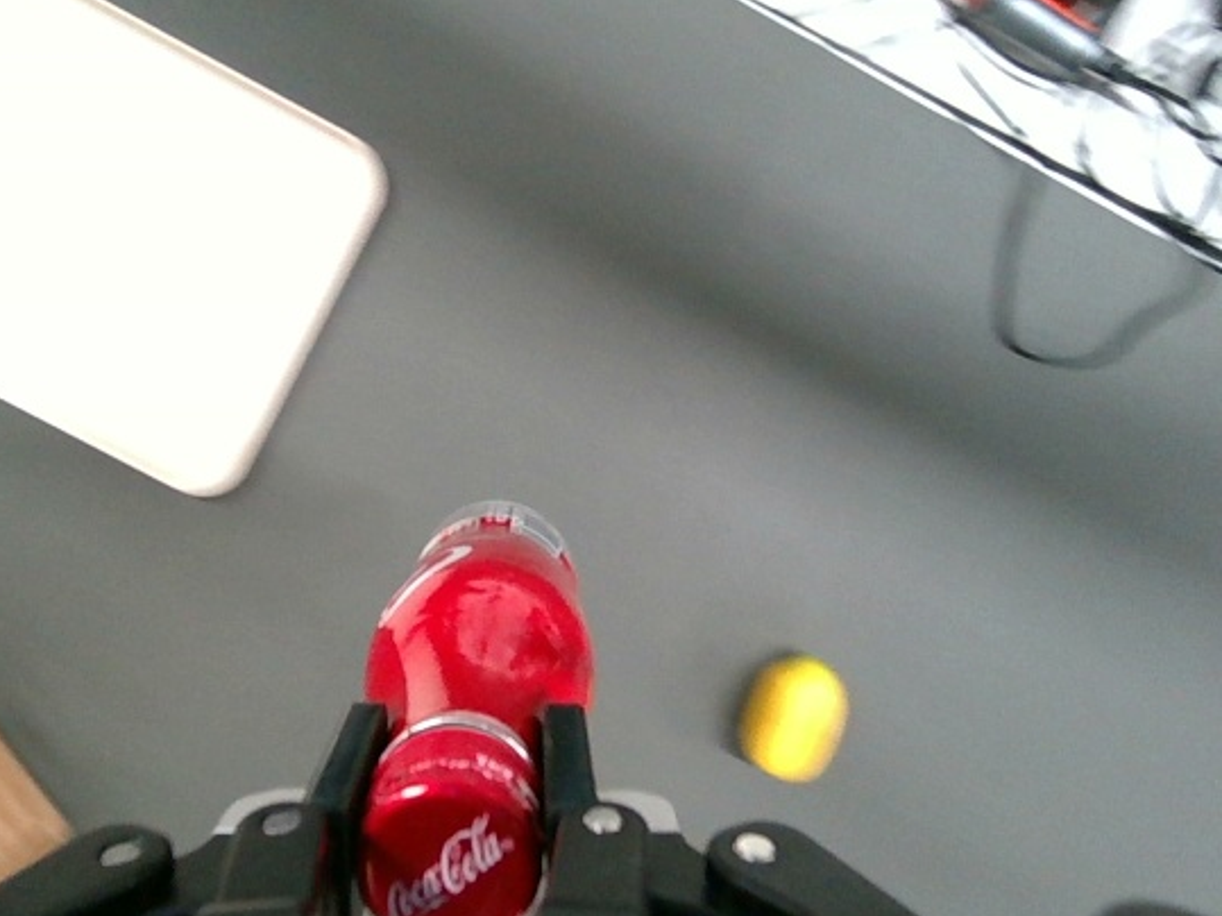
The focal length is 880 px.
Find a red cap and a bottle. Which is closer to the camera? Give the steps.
Red cap: pixel (447, 833), depth ≈ 11.4 cm
Bottle: pixel (479, 645), depth ≈ 15.6 cm
Depths: 11.4 < 15.6
Closer to the camera: red cap
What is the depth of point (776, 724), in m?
0.59
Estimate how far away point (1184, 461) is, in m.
0.62
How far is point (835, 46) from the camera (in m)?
0.59
